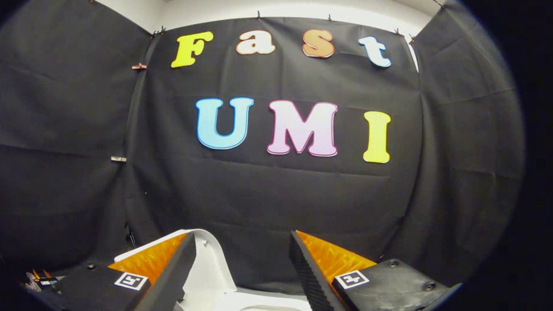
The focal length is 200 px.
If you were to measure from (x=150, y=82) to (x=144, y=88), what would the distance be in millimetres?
63

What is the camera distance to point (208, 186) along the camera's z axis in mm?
971

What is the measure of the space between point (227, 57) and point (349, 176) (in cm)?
106.3

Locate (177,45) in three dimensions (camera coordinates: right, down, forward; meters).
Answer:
(-0.711, -0.969, 1.111)

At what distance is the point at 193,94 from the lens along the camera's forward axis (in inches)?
41.06

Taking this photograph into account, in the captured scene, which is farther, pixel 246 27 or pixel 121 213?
pixel 246 27

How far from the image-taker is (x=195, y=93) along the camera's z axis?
1.044 meters

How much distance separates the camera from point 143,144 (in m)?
1.027

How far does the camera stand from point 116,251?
808 millimetres

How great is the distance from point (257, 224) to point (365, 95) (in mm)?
964

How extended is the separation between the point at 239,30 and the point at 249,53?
0.985 ft

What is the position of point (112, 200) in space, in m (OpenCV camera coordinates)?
(-0.990, 0.336, 0.861)

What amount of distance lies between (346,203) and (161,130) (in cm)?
113.3

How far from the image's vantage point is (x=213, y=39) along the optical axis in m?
1.092

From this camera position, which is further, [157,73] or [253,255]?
[157,73]

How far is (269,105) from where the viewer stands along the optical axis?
3.272ft

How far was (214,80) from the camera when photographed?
3.435 feet

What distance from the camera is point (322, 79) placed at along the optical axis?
990 millimetres

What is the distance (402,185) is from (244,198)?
0.853m

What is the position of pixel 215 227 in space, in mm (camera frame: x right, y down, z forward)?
(-320, 456, 962)
